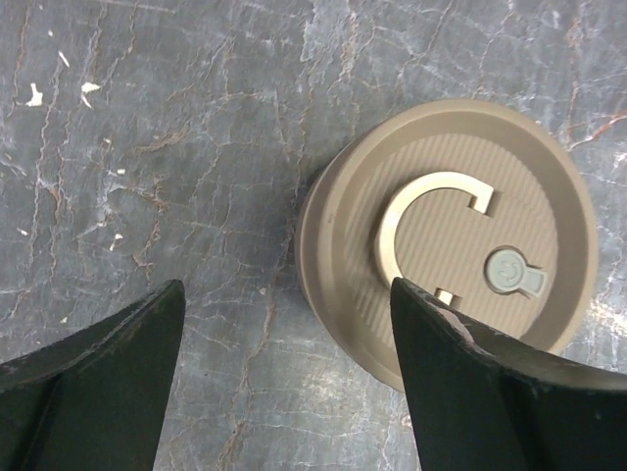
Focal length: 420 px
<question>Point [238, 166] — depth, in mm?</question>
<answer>around 209 millimetres</answer>
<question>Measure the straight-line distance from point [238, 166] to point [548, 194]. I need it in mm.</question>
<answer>around 137 millimetres</answer>
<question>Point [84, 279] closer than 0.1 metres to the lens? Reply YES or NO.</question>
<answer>NO</answer>
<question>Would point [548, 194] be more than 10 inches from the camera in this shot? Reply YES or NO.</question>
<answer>NO</answer>
